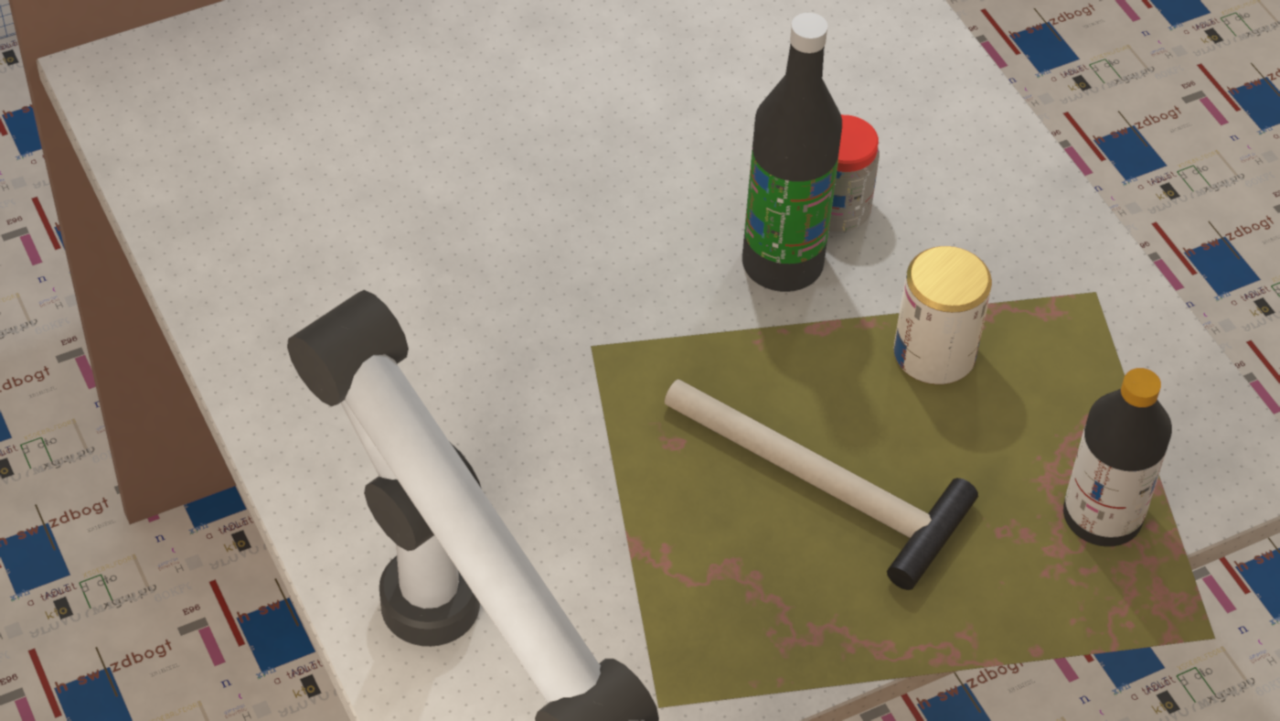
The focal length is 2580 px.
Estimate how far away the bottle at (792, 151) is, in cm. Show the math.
Physical size: about 7.3 cm
Opposite edges: (753, 146), (837, 157)
Size in the image = sqrt((837 - 753)^2 + (157 - 146)^2) = 85 px
Distance from the camera = focal length * physical size / size in the image = 2580 * 7.3 / 85 = 221.6 cm
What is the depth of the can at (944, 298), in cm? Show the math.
Physical size: about 12.5 cm
Opposite edges: (928, 383), (955, 247)
Size in the image = sqrt((955 - 928)^2 + (383 - 247)^2) = 139 px
Distance from the camera = focal length * physical size / size in the image = 2580 * 12.5 / 139 = 232.0 cm
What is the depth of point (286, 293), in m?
2.333
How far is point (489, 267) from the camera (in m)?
2.358
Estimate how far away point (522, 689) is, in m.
2.087
